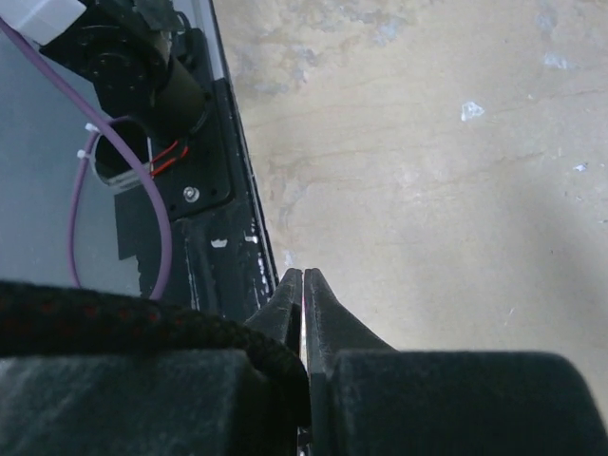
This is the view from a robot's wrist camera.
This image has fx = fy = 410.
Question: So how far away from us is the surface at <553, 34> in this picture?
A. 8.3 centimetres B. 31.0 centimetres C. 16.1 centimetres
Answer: B

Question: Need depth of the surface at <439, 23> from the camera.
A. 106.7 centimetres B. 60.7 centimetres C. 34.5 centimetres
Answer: C

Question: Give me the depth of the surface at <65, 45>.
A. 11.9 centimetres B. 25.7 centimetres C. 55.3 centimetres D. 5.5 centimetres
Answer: B

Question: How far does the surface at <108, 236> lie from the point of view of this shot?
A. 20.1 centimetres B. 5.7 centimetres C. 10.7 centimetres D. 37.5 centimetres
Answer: D

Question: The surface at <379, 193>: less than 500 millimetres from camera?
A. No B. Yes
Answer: B

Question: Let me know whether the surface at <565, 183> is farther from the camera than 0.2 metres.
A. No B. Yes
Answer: B

